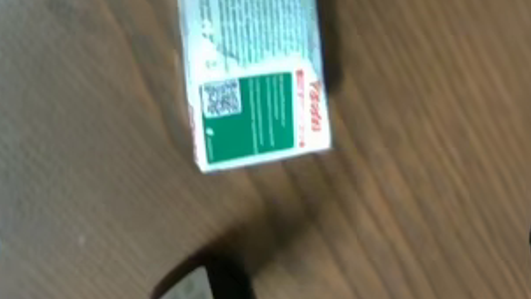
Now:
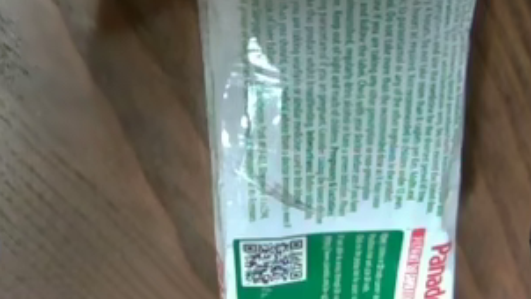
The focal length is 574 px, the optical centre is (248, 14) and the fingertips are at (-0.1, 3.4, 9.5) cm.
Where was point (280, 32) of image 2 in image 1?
out of view
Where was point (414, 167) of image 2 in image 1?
[290, 30]
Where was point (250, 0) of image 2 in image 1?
out of view
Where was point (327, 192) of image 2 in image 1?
[247, 47]
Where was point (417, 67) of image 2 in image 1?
out of view
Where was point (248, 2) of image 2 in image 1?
out of view
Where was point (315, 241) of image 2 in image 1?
[244, 83]
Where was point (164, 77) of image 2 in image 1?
[151, 9]
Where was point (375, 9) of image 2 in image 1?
out of view
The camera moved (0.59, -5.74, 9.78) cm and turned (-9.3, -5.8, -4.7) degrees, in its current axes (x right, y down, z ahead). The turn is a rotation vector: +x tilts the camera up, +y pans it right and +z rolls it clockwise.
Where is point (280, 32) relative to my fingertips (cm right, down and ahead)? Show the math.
In image 1: out of view, so can't triangulate
Depth by eye: about 10.2 cm
Right of the camera = (x - centre x) * depth / focal length = (280 - 248) * 10.2 / 574 = 0.6 cm
Down from the camera = (y - centre y) * depth / focal length = (32 - 14) * 10.2 / 574 = 0.3 cm
Offset = (right, down, depth) - fingertips = (0.6, 0.3, 10.2) - (-0.1, 3.4, 9.5) = (0.7, -3.1, 0.7) cm
Would the fingertips close on that exact spot? no
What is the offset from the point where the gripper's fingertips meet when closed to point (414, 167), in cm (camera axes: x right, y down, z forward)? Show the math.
In image 1: (290, 30)
Lens distortion: small
Corrected for the turn = (290, 30) rotated by (9.3, 5.8, 4.7) degrees = (352, -58)
Parallax in y = -58 - 167 = -225 px
Pixels from centre = -58 - 14 = -72 px
Depth = (focal length * move down - pixels from centre * move ahead) / parallax = (574 * (-5.74) - (-72) * 9.78) / (-225) = (-3294.76 - (-704.16)) / (-225) = -2590.6 / (-225) = 11.5 cm
Right of the camera = (x - centre x) * depth / focal length = (414 - 248) * 11.5 / 574 = 3.3 cm
Down from the camera = (y - centre y) * depth / focal length = (167 - 14) * 11.5 / 574 = 3.1 cm
Offset = (right, down, depth) - fingertips = (3.3, 3.1, 11.5) - (-0.1, 3.4, 9.5) = (3.4, -0.3, 2.0) cm
Would the fingertips close on that exact spot? no
